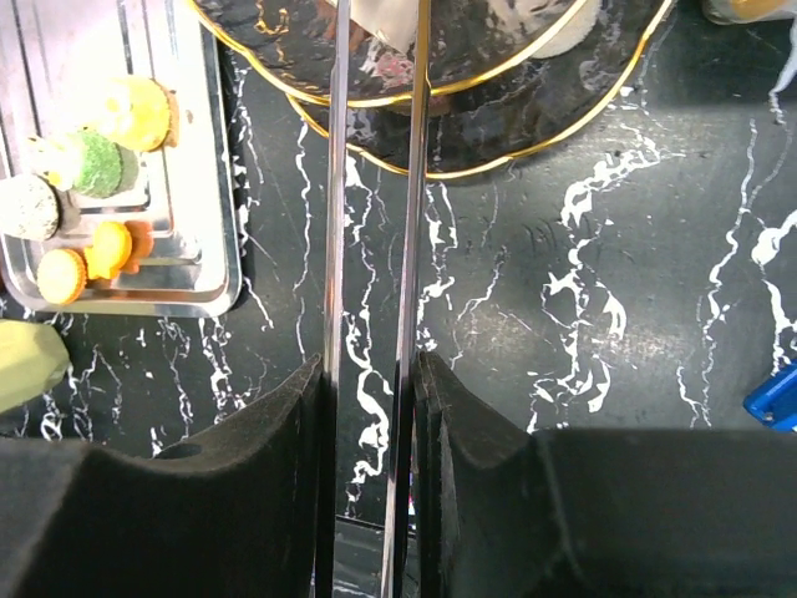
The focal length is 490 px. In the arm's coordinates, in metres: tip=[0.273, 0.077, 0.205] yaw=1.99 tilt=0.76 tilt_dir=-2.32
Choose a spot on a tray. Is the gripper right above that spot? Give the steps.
Tray: at (62, 46)
Where the gripper would land: (479, 277)
Offset right in the image ≈ -0.337 m
Offset up in the image ≈ 0.171 m
Image right, in the arm's axes = (cos(yaw), sin(yaw)) = (cos(1.99), sin(1.99)) = (-0.407, 0.913)
Image up, in the arm's axes = (-sin(yaw), cos(yaw)) = (-0.913, -0.407)
Move = offset right · image right + offset up · image up = -0.337 · (-0.407, 0.913) + 0.171 · (-0.913, -0.407) = (-0.019, -0.377) m
Goal = tip + move = (0.273, 0.077) + (-0.019, -0.377) = (0.254, -0.300) m
Length of the move = √((-0.019)² + (-0.377)²) = 0.377 m
Lined up (within 0.02 m)? 0.377 ≥ 0.02, so no
